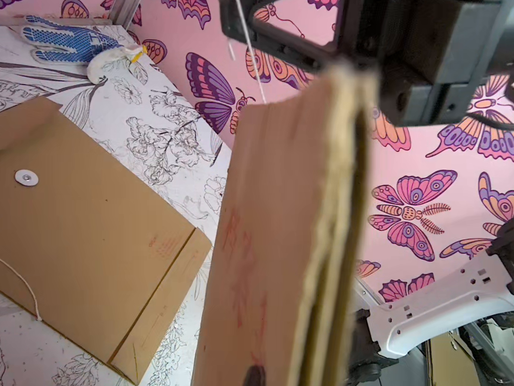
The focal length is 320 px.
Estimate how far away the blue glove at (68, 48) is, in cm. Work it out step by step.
True span ≈ 6.8 cm
Edges: (65, 62), (73, 26)
Span in the image = √((73 − 65)² + (62 − 26)²) = 37 px
Depth = focal length × true span ÷ span in the image = 320 × 6.8 ÷ 37 = 58.8 cm
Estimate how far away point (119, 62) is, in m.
0.65
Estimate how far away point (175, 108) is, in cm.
69.6
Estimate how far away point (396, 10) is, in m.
0.14
